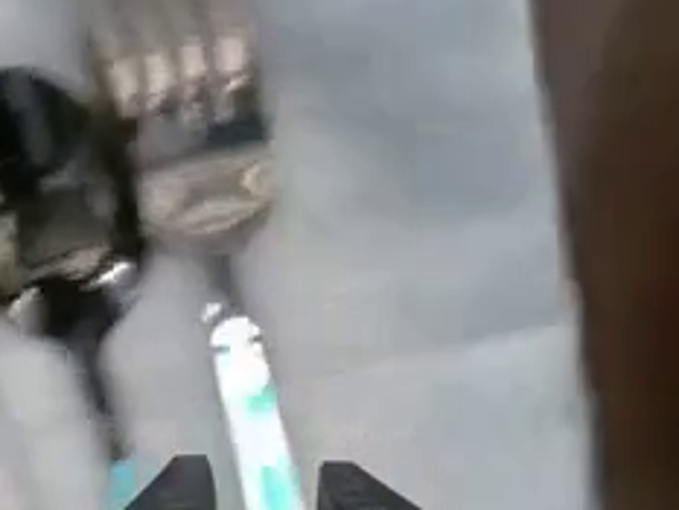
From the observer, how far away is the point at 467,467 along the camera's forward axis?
0.186 meters

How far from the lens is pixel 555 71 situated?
0.179 metres

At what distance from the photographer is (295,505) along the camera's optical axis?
0.601ft

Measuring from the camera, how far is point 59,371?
173 millimetres

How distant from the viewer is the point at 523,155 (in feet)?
0.570

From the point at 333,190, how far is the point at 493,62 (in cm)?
3.4

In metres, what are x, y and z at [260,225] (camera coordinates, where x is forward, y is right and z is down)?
(0.171, -0.015, -0.005)

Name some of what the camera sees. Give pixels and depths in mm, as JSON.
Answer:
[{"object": "spoon", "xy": [39, 208], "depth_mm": 157}, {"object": "blue-handled fork", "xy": [185, 103], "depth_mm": 165}]

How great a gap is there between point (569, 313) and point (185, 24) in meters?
0.088

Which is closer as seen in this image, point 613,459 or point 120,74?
point 120,74

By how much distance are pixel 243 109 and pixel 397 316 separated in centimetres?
4.7

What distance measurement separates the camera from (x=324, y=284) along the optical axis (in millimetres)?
175

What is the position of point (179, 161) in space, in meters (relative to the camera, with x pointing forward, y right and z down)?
(0.167, -0.029, -0.016)

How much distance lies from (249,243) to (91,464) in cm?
5.3

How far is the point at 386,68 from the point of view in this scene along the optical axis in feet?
0.548

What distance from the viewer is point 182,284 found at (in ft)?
0.565

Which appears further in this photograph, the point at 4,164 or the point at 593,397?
the point at 593,397

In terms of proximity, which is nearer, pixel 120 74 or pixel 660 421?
pixel 120 74
